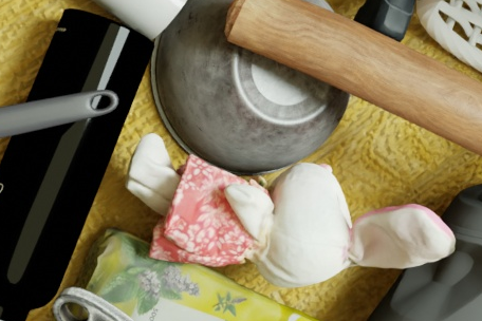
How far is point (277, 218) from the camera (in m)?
0.570
